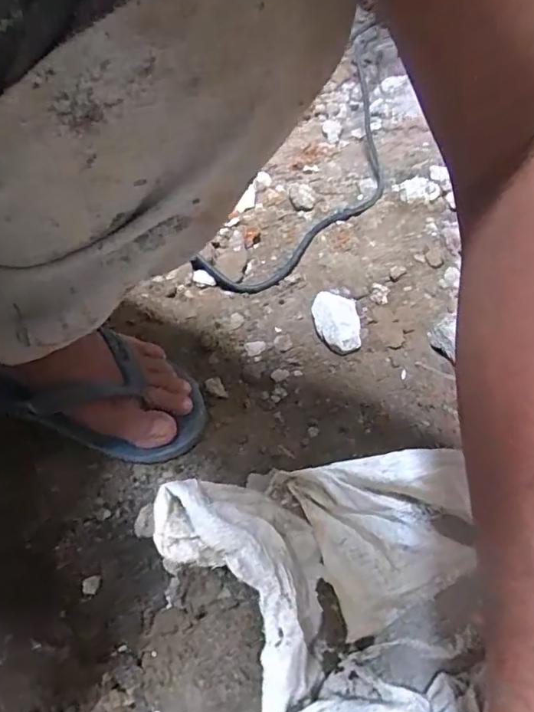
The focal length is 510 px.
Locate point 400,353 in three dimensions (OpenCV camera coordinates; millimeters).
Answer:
(142, -2, 537)

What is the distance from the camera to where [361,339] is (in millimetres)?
542

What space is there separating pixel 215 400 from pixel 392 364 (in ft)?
0.618

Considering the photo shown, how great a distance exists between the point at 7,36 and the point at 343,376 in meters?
0.428

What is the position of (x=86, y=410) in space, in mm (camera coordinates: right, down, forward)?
(-156, 47, 453)

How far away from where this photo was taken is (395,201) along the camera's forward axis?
0.669 metres

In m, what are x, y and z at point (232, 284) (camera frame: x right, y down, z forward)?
(-0.039, -0.083, 0.595)

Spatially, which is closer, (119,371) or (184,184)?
(184,184)

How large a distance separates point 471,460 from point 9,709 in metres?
0.334

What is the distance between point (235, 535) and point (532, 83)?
0.254 meters

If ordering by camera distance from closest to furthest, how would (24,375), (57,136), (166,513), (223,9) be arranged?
(223,9)
(57,136)
(166,513)
(24,375)

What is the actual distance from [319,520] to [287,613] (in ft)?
0.196

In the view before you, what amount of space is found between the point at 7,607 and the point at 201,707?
0.162 meters

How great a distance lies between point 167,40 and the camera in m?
0.146

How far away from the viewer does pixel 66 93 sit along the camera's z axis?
6.23 inches

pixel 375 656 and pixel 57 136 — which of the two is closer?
pixel 57 136

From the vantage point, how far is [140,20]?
0.464 feet

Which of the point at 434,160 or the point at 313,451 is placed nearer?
the point at 313,451

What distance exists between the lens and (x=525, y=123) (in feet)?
0.578

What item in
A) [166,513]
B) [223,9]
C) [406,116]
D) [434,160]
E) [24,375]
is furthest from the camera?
[406,116]

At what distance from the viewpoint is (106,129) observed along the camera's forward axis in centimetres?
17.1

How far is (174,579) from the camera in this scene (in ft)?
1.282

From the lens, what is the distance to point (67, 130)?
0.555ft
